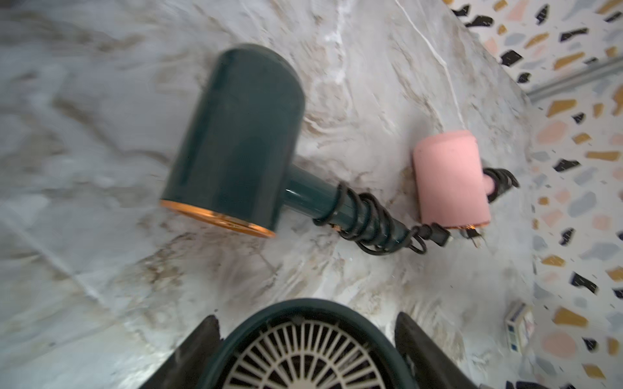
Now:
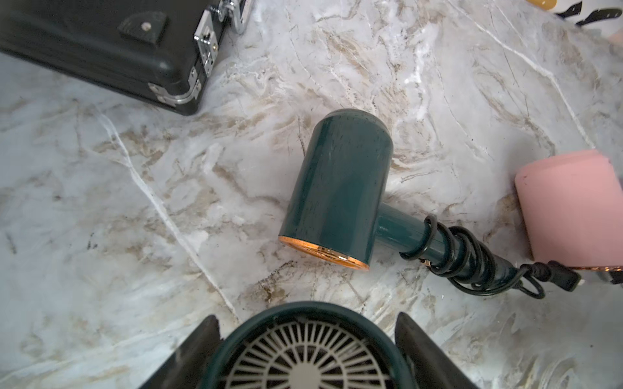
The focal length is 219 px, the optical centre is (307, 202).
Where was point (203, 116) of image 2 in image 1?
[29, 15]
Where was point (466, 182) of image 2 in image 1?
[376, 153]
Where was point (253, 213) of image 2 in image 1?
[128, 173]
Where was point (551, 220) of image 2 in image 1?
[435, 188]
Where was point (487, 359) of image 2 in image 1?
[383, 308]
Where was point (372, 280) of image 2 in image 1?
[285, 248]
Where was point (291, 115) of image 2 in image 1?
[185, 47]
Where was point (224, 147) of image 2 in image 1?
[72, 72]
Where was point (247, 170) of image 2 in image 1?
[117, 113]
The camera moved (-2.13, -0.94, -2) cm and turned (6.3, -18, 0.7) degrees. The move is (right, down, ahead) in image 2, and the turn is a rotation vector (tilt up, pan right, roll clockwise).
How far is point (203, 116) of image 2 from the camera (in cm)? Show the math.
Same point in image 1: (29, 15)
Lens distortion: small, but non-square pixels can throw off triangulation
Depth ~ 21.3 cm
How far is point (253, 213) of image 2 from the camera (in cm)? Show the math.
Same point in image 1: (128, 173)
Lens distortion: small
Corrected for the turn = (128, 173) rotated by (-6.3, 18, -0.7) degrees = (222, 202)
Shift in x = 222 - 253 = -31 px
Pixels from centre = 222 - 307 = -85 px
Depth = (focal length * move right - pixels from centre * move ahead) / shift = (219 * (-2.13) - (-85) * (-2)) / (-31) = (-466.47 - 170) / (-31) = -636.47 / (-31) = 20.5 cm
